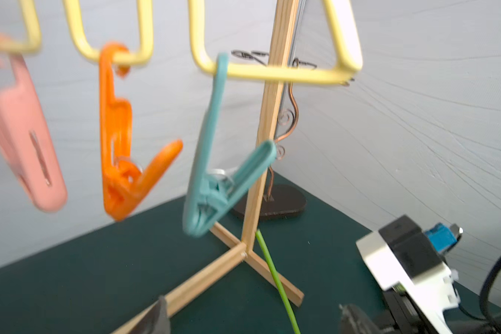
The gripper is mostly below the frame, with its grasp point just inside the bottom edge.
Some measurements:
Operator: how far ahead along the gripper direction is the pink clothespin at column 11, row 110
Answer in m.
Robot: 0.045 m
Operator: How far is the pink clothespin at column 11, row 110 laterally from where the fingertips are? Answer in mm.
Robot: 105 mm left
